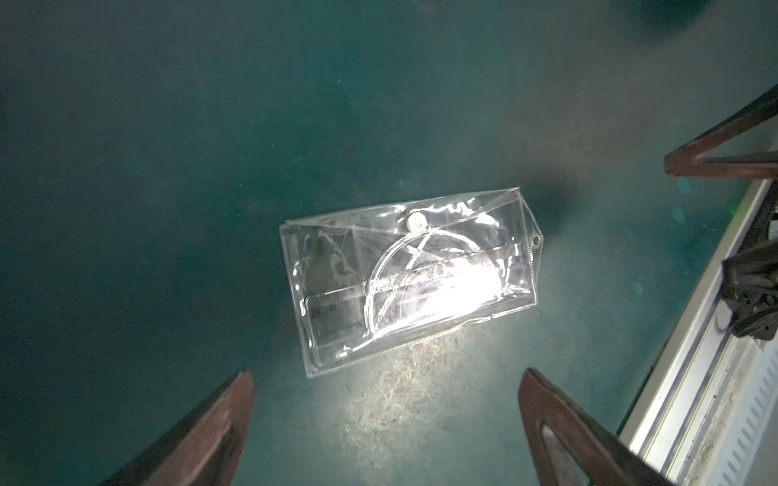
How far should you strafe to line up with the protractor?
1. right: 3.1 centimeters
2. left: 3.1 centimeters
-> 1
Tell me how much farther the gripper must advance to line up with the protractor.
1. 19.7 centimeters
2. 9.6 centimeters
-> 2
